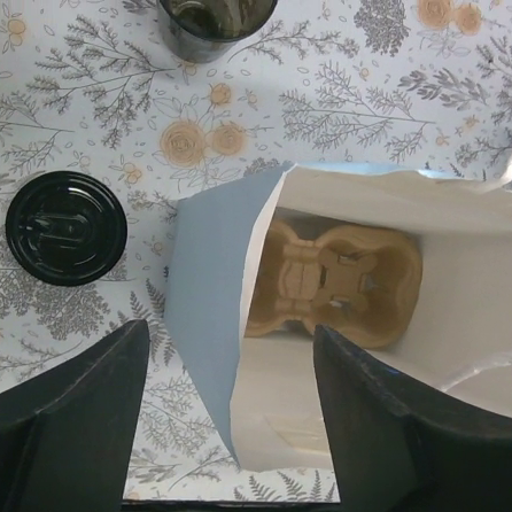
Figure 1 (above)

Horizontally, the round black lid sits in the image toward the left.
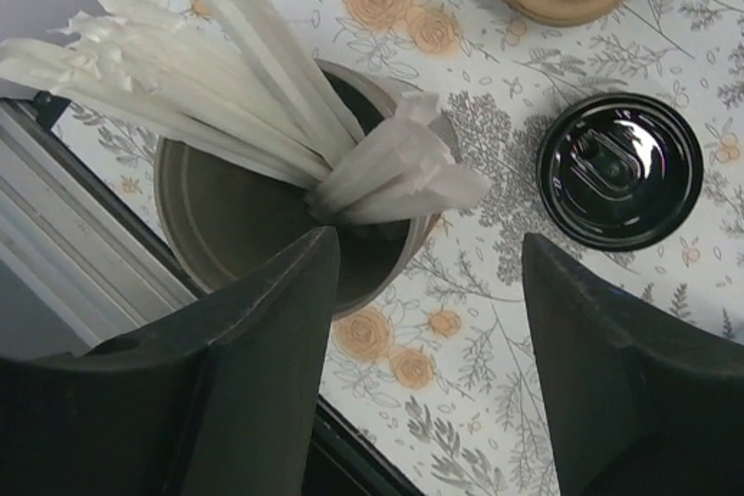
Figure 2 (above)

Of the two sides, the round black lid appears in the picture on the right.
